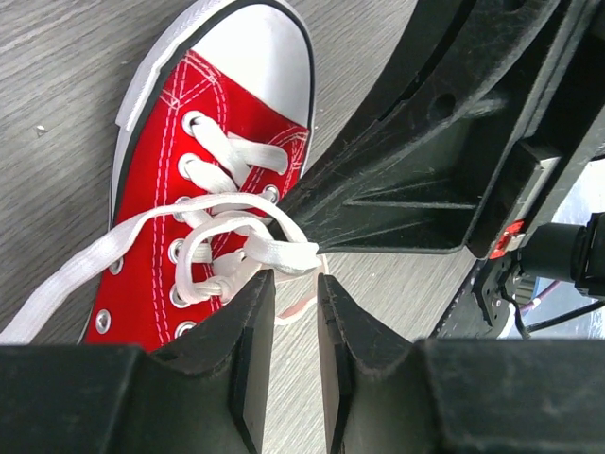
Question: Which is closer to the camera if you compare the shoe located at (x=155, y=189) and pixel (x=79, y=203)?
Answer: shoe located at (x=155, y=189)

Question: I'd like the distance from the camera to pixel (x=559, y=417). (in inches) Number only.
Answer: 1.2

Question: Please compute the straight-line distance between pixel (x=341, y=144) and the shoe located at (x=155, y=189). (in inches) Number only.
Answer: 2.7

